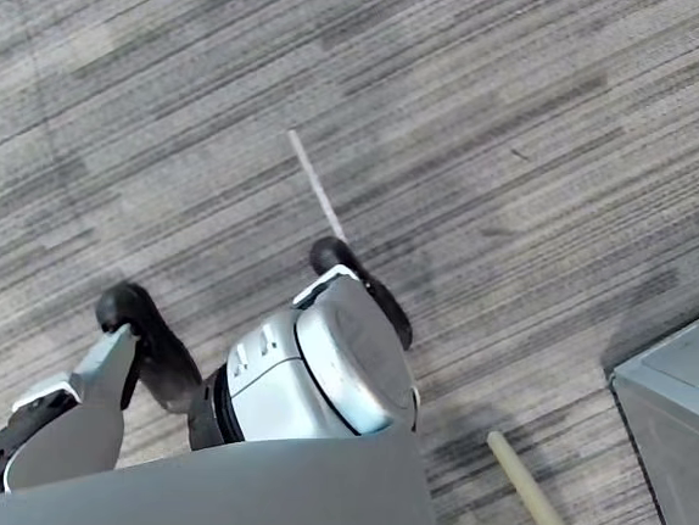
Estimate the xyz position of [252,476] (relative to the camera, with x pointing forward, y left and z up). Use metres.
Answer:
(0.056, 0.015, -0.034)

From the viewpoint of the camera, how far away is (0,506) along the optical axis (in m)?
0.043

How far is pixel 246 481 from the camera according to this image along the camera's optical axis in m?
0.055

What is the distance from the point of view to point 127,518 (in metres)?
0.040

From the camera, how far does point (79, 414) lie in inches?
4.31

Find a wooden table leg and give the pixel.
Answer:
[537,503]

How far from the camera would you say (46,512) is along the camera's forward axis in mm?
40

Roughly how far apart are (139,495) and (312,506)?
2.6cm

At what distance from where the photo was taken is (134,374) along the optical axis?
157mm

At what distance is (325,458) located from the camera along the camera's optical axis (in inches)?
2.58

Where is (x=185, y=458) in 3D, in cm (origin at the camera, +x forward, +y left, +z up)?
(5.9, 2.7, -3.2)

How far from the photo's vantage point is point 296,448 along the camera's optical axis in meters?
0.063
